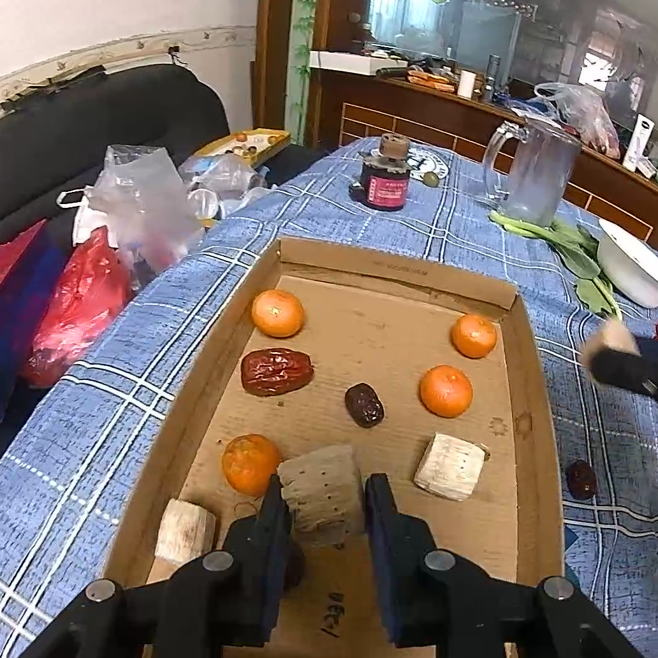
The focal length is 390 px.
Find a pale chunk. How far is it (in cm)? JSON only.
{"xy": [321, 493], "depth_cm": 10.7}
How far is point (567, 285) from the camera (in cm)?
37.0
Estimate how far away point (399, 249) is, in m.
0.370
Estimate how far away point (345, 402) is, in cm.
23.5
